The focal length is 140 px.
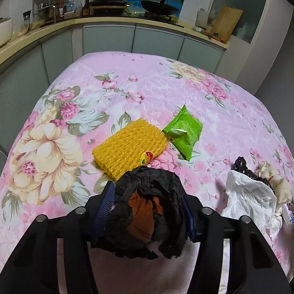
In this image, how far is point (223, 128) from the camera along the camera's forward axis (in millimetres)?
220

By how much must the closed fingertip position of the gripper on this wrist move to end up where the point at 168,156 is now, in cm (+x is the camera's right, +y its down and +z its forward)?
(3.0, -2.6, 3.4)

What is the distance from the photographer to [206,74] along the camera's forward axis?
0.333 metres

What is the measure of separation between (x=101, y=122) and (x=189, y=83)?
0.216 meters

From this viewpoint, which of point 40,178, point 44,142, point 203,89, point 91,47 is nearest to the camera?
point 40,178

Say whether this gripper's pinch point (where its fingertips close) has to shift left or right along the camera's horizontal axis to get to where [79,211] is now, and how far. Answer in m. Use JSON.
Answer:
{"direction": "left", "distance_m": 0.035}

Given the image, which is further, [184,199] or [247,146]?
[247,146]

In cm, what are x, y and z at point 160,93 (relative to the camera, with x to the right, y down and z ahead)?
(2.5, -9.2, 23.1)

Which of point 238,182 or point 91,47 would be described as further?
point 91,47

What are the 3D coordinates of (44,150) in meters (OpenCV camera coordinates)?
(-0.119, 0.003, 0.132)

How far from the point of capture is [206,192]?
14.7 centimetres

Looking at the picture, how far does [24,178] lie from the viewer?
0.106 meters

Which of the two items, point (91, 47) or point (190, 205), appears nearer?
point (190, 205)

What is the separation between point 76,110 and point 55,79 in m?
0.668

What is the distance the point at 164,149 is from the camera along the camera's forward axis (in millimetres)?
160

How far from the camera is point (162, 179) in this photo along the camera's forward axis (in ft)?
0.332

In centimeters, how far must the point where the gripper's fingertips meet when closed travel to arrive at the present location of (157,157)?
4.3

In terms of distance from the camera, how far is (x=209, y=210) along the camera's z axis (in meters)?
0.074

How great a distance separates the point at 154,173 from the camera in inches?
4.12

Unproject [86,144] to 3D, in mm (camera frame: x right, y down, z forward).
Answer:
(-70, -3, 150)

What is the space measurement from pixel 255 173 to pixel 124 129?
0.700ft

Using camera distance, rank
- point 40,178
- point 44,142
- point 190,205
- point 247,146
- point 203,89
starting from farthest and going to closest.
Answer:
point 203,89
point 247,146
point 44,142
point 40,178
point 190,205

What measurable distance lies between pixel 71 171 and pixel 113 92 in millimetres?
138

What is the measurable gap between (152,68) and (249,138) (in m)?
0.249

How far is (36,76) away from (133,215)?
25.65 inches

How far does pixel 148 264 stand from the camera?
0.094 m

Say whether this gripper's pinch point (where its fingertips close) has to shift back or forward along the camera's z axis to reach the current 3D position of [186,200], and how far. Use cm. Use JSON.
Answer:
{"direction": "back", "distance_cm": 4.1}
